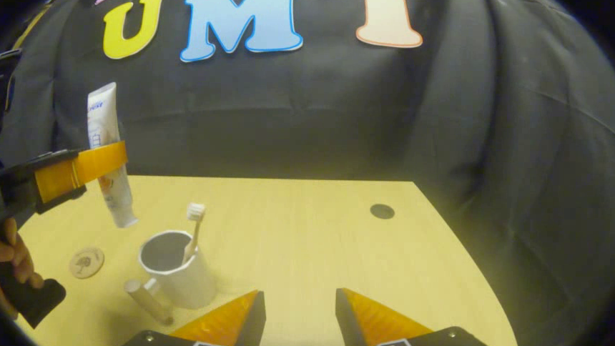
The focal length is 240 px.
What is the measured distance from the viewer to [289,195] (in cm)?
50.8

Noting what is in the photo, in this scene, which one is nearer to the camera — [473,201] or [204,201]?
[204,201]

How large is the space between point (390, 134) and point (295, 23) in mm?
390

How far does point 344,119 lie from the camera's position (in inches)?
21.79

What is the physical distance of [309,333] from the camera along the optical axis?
0.686ft

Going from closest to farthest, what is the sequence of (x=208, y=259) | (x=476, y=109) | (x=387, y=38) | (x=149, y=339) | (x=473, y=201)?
(x=149, y=339) < (x=208, y=259) < (x=387, y=38) < (x=476, y=109) < (x=473, y=201)

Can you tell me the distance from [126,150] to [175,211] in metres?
0.413

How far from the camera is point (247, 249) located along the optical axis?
33.8cm

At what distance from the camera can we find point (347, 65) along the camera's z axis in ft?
1.621

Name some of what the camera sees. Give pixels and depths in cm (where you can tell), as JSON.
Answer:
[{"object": "cup", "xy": [178, 270], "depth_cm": 19.6}, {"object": "desktop", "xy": [301, 244], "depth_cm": 36.2}, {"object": "coaster", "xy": [87, 261]}, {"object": "small cylinder", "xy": [149, 302], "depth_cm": 17.0}, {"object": "toothbrush", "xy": [193, 231]}]

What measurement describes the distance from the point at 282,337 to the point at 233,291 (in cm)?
9.5

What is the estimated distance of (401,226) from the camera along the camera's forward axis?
1.367 feet

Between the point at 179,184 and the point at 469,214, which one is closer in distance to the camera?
the point at 179,184

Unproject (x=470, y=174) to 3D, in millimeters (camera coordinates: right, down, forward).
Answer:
(488, -13, 584)

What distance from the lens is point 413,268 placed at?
31.3cm

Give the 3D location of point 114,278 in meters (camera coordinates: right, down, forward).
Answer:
(-0.296, 0.170, 0.231)

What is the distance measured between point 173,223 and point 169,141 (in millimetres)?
337

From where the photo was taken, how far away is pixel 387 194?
0.535 metres
